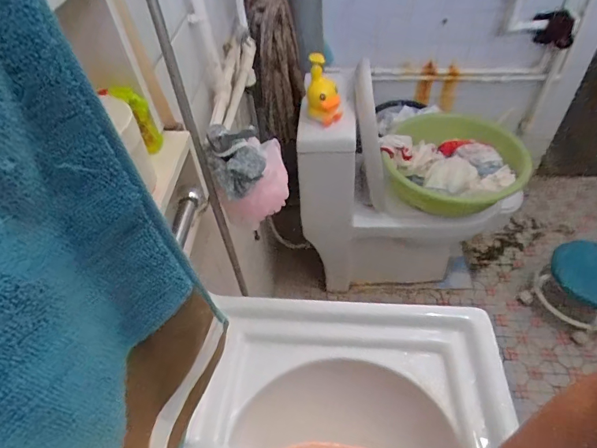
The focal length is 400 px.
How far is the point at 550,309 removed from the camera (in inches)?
56.93

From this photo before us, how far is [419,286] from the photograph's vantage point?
5.116 feet

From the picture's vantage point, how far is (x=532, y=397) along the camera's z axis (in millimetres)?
1265

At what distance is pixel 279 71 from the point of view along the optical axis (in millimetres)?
1049

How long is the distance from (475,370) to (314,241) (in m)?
0.862

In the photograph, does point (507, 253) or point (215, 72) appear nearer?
point (215, 72)

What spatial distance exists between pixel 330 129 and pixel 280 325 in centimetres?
59.9

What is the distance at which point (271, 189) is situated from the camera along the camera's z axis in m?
0.592

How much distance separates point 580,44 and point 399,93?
2.567 feet

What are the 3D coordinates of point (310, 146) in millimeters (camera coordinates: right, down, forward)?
(33, -202, 1050)

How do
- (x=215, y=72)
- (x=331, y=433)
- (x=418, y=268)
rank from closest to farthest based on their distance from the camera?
(x=331, y=433) < (x=215, y=72) < (x=418, y=268)

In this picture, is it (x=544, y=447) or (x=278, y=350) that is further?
(x=278, y=350)

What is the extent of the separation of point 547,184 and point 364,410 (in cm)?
171.7

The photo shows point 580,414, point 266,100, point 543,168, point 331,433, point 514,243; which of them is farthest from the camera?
point 543,168

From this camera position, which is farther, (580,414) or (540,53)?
(540,53)

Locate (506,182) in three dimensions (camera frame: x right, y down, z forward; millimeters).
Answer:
(592, -117, 1139)

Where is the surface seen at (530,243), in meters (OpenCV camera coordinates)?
(0.993, 0.083, 1.711)

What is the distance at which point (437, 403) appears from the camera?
55.3 cm

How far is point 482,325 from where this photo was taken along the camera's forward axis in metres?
0.592

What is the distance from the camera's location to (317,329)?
0.610 meters

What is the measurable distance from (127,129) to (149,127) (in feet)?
0.179

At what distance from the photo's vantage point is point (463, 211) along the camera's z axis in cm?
117.8

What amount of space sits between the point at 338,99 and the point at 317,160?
0.559ft
